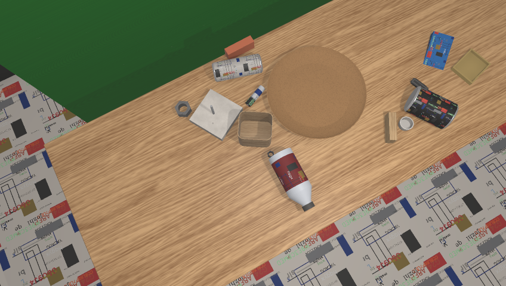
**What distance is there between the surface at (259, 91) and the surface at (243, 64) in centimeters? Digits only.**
8.5

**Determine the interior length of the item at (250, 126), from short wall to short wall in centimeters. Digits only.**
8.3

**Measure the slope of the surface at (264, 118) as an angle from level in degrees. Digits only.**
90

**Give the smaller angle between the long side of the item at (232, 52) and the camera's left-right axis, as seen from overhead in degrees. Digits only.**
30

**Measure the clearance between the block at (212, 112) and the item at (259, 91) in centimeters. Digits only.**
1.6

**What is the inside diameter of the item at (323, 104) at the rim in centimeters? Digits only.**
26.5

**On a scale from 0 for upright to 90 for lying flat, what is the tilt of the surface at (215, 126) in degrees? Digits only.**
88

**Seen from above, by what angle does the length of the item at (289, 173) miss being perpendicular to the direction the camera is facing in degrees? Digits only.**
63

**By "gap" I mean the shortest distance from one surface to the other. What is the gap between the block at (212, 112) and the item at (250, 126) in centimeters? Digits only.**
1.5

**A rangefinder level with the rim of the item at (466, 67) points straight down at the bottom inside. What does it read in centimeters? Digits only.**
0.8

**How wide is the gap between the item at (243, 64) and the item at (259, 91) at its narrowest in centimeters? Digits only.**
3.3

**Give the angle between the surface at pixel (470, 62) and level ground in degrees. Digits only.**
0

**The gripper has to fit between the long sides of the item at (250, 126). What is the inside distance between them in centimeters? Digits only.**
7.0

